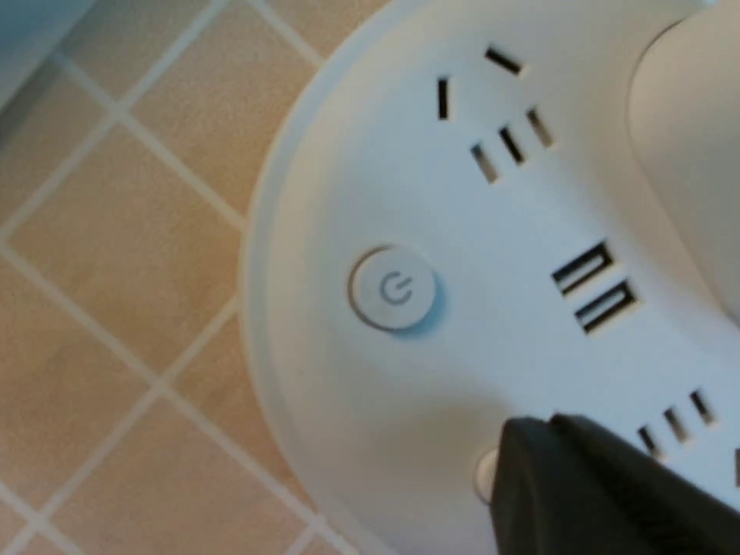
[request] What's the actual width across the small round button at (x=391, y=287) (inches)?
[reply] 0.6 inches
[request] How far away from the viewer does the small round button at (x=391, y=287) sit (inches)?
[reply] 5.0 inches
